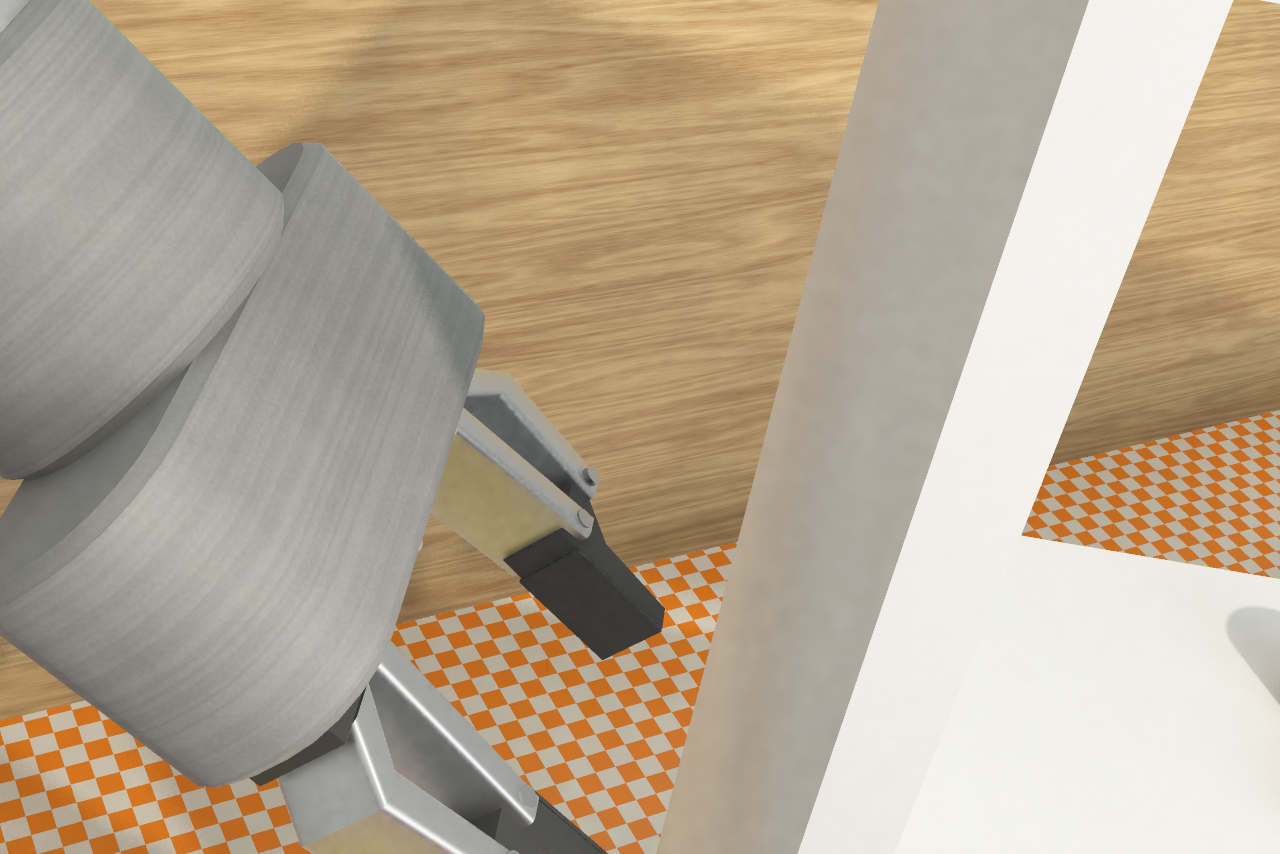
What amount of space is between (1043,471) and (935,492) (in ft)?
0.048

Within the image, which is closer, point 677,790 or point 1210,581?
point 1210,581

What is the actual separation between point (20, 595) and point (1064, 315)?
0.530ft

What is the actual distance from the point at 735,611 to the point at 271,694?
0.548 ft

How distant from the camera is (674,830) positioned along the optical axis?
1.552 feet

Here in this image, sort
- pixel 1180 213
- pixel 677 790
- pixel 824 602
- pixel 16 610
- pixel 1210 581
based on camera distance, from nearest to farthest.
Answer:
pixel 16 610 → pixel 824 602 → pixel 1210 581 → pixel 677 790 → pixel 1180 213

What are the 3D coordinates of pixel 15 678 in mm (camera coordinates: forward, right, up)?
(656, -243, -98)

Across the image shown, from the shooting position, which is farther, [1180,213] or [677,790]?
[1180,213]

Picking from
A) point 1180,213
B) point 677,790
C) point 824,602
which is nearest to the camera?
point 824,602

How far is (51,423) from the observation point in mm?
275

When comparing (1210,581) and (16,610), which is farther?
(1210,581)

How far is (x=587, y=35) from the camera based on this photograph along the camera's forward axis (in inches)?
23.55

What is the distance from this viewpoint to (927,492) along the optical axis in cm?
22.8

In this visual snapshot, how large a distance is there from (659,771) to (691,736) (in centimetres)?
18.9

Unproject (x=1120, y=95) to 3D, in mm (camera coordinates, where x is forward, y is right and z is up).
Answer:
(192, 55, 38)

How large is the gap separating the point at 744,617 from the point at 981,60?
188 millimetres

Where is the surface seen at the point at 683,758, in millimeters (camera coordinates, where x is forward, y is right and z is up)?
(482, 12, -95)

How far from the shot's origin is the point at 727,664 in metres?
0.414

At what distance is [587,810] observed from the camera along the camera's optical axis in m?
0.632

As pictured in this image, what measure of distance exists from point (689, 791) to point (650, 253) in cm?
28.1

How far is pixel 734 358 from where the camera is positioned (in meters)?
0.740

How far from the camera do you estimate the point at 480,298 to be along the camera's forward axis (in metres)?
0.650

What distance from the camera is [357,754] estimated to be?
288 millimetres
